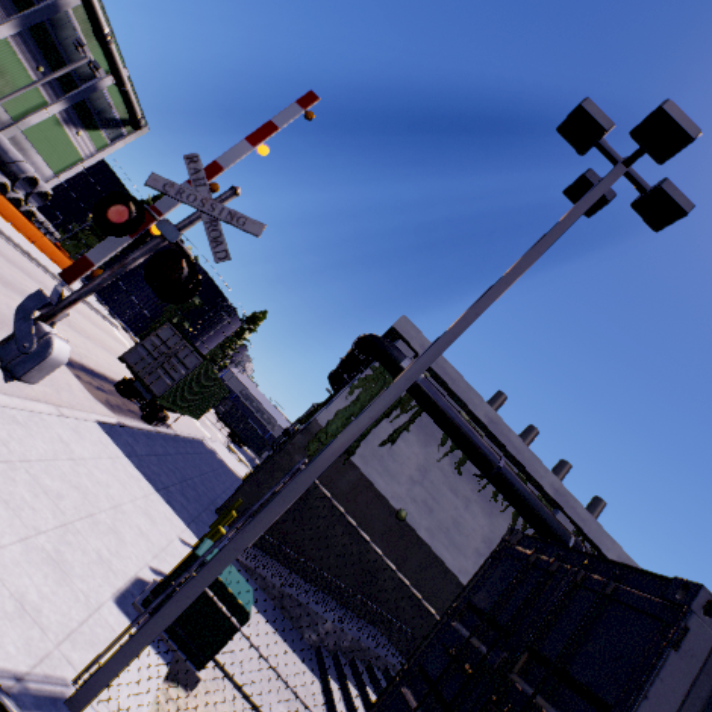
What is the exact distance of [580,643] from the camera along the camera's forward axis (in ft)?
11.3

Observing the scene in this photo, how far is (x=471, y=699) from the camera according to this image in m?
3.89

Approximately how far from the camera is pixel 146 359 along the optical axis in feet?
63.8

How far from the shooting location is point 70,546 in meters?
7.39

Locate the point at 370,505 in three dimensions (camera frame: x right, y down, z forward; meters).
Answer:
(0.68, 5.90, 20.24)

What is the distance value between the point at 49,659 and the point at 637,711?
5300 mm

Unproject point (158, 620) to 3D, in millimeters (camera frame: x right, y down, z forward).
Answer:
(-1945, 2598, 5241)

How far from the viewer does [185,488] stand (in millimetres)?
17453

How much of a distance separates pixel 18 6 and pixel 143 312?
3725 cm

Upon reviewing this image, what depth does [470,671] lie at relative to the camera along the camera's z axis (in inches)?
160

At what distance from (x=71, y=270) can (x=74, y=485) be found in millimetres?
4056

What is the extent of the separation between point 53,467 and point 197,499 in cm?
936

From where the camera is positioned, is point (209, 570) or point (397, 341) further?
point (397, 341)

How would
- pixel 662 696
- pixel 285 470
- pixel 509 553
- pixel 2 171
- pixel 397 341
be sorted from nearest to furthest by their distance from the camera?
pixel 662 696, pixel 509 553, pixel 285 470, pixel 397 341, pixel 2 171

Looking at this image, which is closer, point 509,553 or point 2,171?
point 509,553

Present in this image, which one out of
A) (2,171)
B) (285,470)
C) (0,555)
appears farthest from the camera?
(2,171)

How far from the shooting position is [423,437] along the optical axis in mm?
21089

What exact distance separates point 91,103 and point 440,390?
4170 centimetres

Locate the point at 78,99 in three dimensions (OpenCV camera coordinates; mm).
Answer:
(-23422, -21953, 40661)

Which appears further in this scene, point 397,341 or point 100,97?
point 100,97

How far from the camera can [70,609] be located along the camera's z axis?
6230 millimetres

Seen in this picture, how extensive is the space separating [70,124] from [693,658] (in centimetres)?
5309

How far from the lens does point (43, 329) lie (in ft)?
22.9
